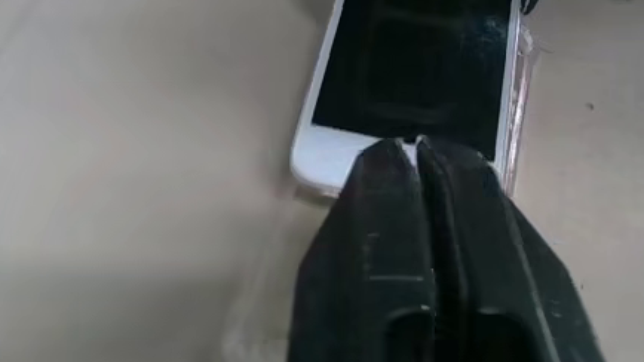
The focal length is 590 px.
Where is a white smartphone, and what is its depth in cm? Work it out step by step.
Location: (417, 52)
Edge pixels: (326, 28), (515, 45)
Apparent span = √((515 − 326)² + (45 − 28)²) = 190 px
True span ≈ 5.3 cm
Distance from the camera = focal length × true span / apparent span = 590 × 5.3 / 190 = 16.5 cm
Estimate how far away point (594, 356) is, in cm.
5.9
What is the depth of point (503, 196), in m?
0.074
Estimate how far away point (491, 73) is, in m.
0.157
